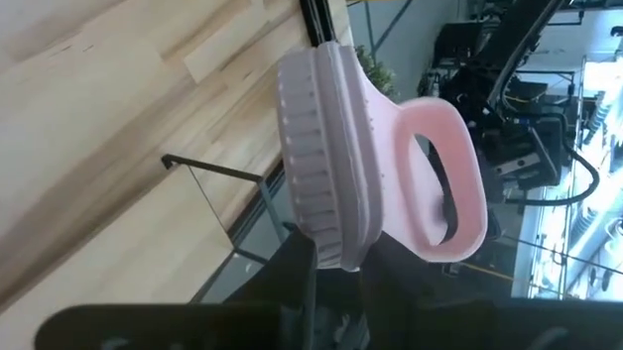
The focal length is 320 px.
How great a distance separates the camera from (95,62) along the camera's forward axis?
36.3 cm

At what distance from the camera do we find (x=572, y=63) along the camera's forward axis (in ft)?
14.716

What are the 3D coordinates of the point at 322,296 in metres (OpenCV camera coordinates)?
(0.089, 0.959, 2.502)

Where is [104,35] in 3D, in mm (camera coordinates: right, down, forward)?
(-239, -161, 365)

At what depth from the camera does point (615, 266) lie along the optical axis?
3.790 meters

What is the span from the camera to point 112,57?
377 mm

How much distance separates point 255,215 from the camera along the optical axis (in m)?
0.641

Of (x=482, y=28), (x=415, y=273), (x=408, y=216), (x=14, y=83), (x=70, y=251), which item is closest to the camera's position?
(x=415, y=273)

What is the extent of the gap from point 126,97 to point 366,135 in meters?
0.409

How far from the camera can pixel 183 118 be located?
477 millimetres

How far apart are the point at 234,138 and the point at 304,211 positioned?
1.678 feet

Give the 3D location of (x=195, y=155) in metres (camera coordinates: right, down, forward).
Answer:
(-0.186, -0.032, 0.512)

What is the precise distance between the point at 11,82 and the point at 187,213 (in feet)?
0.793

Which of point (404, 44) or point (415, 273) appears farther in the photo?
point (404, 44)

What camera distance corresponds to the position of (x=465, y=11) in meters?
5.106

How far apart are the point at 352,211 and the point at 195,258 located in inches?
18.12

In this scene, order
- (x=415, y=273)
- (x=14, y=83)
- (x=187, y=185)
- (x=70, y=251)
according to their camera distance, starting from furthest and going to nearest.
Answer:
(x=187, y=185) → (x=70, y=251) → (x=14, y=83) → (x=415, y=273)

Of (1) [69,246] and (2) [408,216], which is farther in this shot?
(1) [69,246]

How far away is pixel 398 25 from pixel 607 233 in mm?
3565

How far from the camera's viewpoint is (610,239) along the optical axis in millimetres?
3868

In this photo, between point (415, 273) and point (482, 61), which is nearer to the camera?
point (415, 273)

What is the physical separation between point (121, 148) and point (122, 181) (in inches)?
1.77

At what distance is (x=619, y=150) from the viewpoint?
414.8 cm
